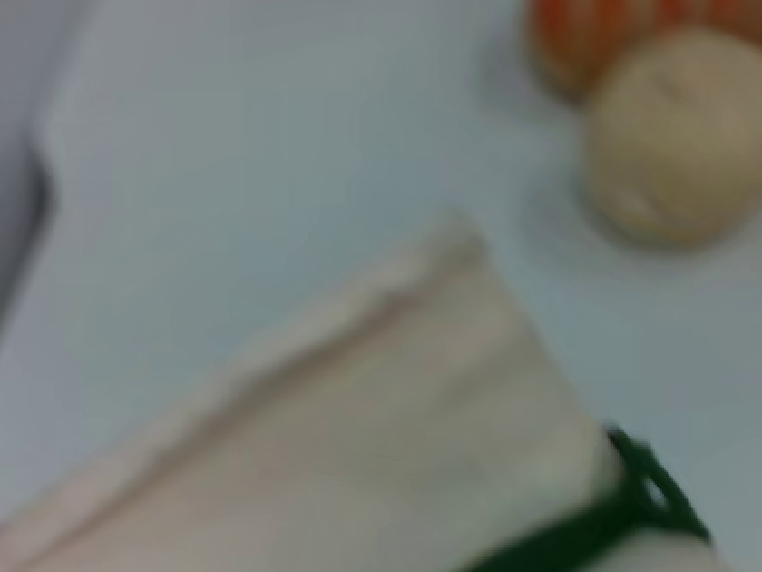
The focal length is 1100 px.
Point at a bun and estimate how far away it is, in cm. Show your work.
Pixel: (690, 135)
Endpoints: (614, 64), (759, 209)
Apparent size = √((759 - 614)² + (209 - 64)²) = 205 px
Actual size ≈ 6.0 cm
Distance from the camera = focal length × actual size / apparent size = 1100 × 6.0 / 205 = 32.2 cm
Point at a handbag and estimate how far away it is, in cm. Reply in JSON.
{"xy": [363, 522], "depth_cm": 29.1}
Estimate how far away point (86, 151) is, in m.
0.431
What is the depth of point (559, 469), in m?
0.288
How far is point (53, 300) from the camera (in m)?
0.389
